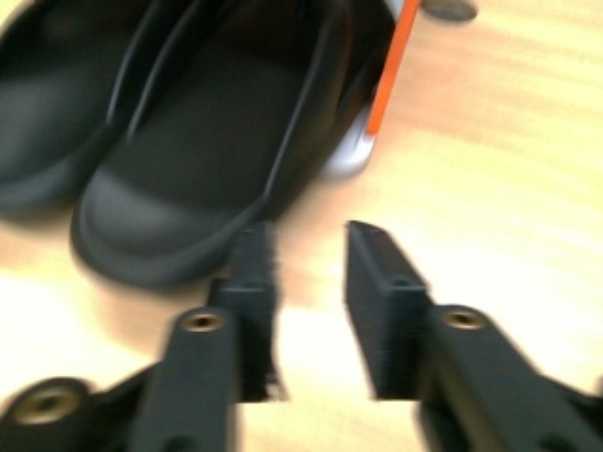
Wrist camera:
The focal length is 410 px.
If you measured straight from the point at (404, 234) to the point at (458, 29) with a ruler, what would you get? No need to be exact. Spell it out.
twenty-one centimetres
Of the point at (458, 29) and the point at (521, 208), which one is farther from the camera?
the point at (458, 29)
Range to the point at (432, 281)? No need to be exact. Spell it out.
twenty-one centimetres
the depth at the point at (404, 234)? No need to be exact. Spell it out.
twenty-two centimetres
